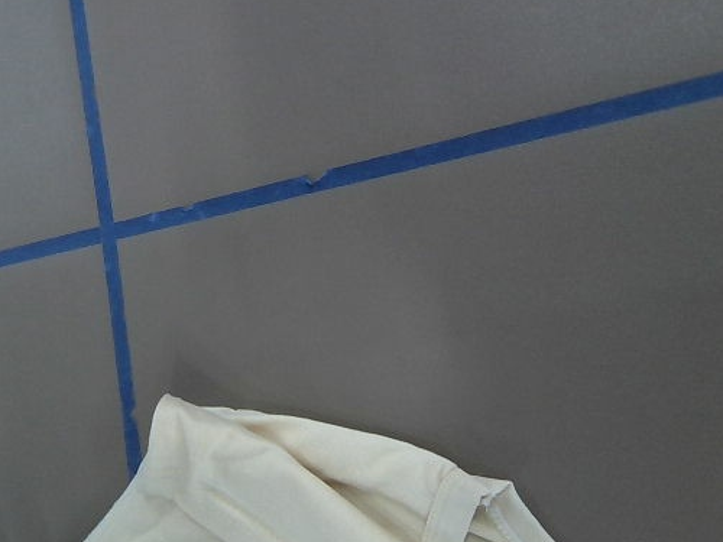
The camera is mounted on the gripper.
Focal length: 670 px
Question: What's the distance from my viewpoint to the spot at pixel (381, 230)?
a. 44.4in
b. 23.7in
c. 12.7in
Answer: c

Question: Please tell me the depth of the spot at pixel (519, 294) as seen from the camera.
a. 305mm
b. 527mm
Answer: a

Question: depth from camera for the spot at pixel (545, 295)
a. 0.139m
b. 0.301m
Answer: b

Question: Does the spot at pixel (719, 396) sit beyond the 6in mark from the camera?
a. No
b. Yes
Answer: b

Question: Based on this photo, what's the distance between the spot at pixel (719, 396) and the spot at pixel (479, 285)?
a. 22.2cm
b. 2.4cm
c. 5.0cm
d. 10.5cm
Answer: d

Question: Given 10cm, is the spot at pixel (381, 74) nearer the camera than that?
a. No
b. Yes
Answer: a

